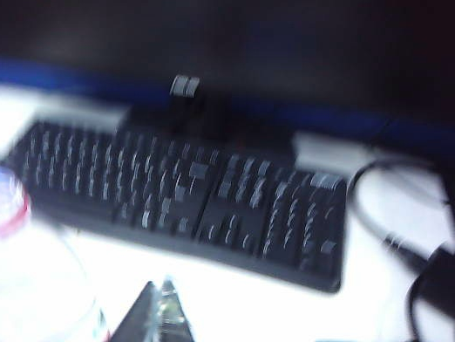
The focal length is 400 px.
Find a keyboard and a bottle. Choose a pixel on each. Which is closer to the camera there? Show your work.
Keyboard: pixel (239, 208), depth ≈ 44.6 cm
Bottle: pixel (28, 283), depth ≈ 22.1 cm
Depths: 22.1 < 44.6
Closer to the camera: bottle
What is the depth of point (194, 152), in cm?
50.8
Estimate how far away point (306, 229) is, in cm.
42.3
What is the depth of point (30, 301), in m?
0.225
